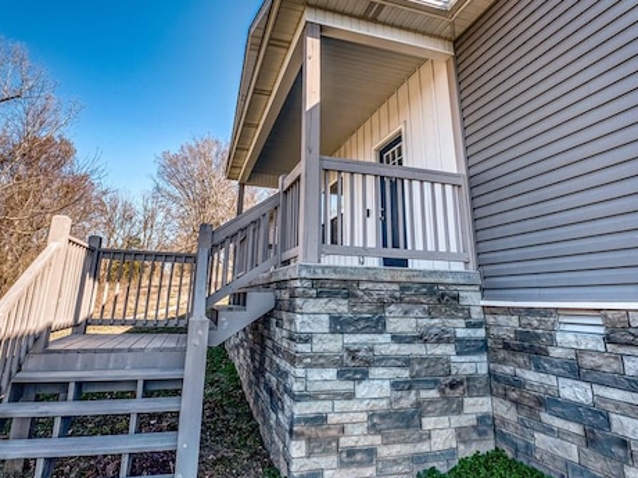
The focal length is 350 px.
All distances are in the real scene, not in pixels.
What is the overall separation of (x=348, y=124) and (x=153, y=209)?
11.6 metres

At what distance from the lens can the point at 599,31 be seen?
8.74ft

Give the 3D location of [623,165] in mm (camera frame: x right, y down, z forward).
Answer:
(2060, -504, 2443)

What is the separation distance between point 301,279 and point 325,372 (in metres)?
0.75

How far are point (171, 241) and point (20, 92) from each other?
7.61 meters

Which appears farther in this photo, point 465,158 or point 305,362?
point 465,158

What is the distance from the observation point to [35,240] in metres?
8.16

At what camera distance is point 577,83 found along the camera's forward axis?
9.14ft

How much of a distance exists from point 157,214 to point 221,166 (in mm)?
3536

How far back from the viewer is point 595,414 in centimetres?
240

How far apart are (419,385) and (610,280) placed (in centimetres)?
158

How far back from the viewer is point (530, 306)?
2.92 metres

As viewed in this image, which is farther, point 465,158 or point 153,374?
point 465,158

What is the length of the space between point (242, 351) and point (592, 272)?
169 inches

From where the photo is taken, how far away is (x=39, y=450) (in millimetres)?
2208

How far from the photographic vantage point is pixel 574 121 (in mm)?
2782

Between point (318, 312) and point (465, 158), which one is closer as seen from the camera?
point (318, 312)

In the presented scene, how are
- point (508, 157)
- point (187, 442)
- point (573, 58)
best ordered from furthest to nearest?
point (508, 157) > point (573, 58) > point (187, 442)

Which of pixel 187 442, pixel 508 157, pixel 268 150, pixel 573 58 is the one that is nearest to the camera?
pixel 187 442

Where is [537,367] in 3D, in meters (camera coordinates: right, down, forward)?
(1.70, 1.01, 2.81)

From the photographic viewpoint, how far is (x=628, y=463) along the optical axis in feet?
7.19

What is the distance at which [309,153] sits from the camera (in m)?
3.14

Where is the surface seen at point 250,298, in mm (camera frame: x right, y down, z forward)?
(-664, 563, 3271)
